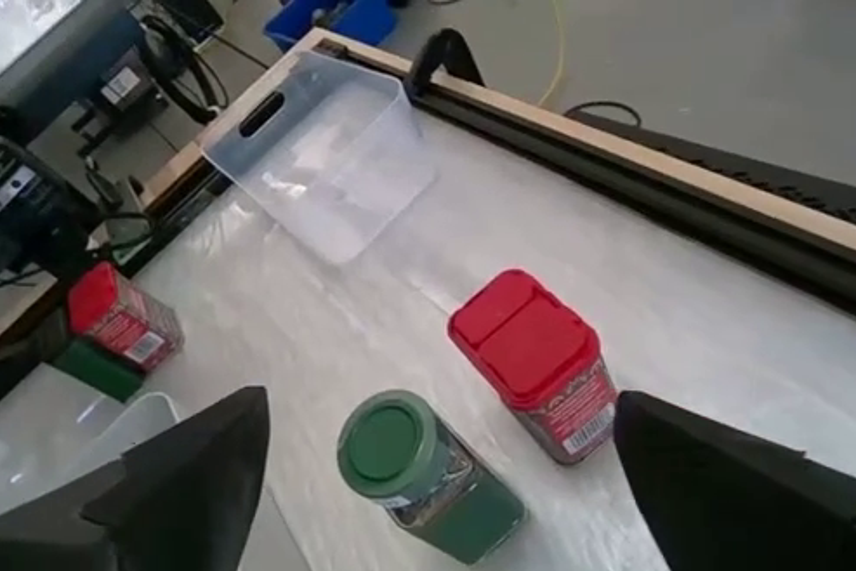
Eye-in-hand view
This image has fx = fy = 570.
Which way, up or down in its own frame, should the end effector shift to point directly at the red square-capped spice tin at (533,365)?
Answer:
down
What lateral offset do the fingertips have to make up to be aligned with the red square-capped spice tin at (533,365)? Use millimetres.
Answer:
right by 49 mm
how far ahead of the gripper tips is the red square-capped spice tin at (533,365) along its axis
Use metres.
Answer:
0.122 m
